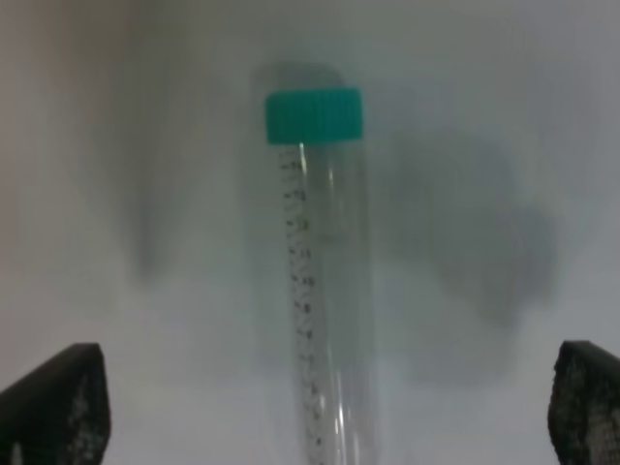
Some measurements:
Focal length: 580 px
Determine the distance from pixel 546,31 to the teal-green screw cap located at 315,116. roughly 64 mm
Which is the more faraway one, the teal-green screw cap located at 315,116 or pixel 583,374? the teal-green screw cap located at 315,116
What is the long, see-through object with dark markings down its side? Tube
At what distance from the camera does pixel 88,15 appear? roughly 152 mm
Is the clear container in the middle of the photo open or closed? Closed
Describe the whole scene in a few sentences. A clear plastic tube with a teal-green cap and dark graduation marks sits against a plain pale grey surface, with its lower end running out of the frame. Dark, textured gripper fingertips show at the lower left and lower right edges. Soft shadows fall across the surface, and the image is slightly blurry.
